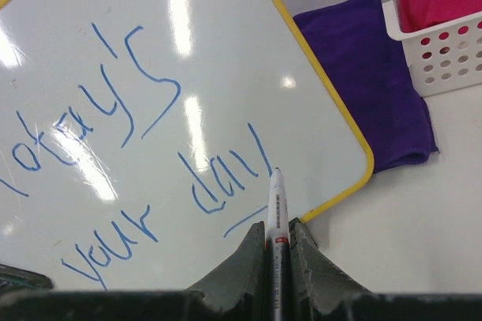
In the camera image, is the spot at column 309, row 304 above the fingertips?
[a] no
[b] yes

[a] no

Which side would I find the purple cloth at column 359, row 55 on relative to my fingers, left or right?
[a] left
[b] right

[b] right

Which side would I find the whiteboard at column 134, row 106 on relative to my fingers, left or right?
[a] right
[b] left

[b] left

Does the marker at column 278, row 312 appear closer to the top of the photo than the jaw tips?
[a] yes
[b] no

[b] no

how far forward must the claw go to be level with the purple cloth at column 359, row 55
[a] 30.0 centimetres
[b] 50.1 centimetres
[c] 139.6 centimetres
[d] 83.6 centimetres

[a] 30.0 centimetres

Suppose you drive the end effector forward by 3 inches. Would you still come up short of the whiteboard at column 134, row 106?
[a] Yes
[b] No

[a] Yes

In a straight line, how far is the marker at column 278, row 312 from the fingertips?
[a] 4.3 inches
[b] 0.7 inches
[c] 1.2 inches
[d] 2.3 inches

[d] 2.3 inches

